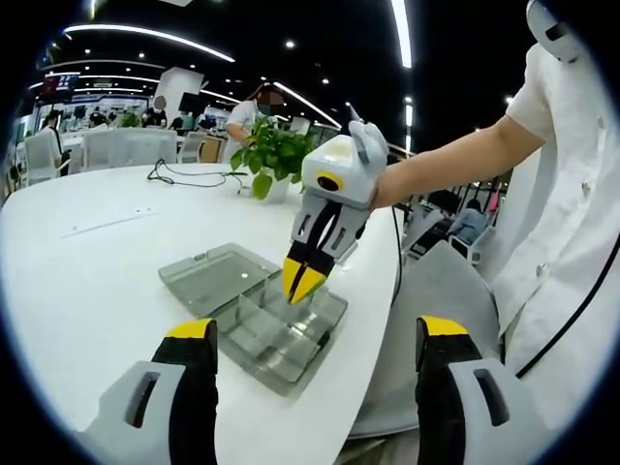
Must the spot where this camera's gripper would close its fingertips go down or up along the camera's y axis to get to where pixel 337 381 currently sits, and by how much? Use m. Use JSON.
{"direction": "down", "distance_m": 0.125}

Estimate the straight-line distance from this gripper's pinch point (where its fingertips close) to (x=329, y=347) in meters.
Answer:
0.171

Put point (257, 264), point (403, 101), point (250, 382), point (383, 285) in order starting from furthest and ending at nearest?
point (403, 101) → point (383, 285) → point (257, 264) → point (250, 382)

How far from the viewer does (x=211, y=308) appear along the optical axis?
0.212m

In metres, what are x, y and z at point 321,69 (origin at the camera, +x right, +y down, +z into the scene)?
(0.140, -3.331, 3.200)

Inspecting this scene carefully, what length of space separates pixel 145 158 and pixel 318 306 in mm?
1174

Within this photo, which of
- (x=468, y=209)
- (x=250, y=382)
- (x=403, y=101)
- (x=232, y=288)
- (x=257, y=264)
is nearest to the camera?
(x=250, y=382)

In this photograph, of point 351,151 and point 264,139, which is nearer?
point 351,151

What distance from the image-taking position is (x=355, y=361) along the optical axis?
0.236 metres

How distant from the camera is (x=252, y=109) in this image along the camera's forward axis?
53.67 inches

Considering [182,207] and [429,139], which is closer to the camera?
[182,207]

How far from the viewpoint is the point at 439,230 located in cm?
228.9

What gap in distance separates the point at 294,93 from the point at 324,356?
5.585 metres

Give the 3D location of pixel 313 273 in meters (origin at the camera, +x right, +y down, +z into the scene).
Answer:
(-0.001, 0.044, 0.212)

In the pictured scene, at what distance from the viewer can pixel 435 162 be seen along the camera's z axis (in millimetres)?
244

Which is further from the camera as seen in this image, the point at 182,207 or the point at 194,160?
the point at 194,160

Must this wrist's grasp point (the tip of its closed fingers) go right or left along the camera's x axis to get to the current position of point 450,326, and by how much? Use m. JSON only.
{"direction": "right", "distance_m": 0.070}

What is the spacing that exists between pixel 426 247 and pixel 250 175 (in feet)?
8.079

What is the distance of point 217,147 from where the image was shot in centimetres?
410.5

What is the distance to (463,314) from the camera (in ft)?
0.740

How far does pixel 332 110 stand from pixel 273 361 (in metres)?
5.750

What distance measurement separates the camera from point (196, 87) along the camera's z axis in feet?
12.042

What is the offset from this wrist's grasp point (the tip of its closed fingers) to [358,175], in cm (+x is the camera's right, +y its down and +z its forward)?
(3.7, -11.0, 6.2)

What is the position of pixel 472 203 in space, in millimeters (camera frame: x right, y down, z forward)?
(2008, -359, 2011)

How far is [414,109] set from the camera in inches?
138.36

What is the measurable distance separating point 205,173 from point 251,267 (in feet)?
2.529

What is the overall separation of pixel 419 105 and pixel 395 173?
14.665ft
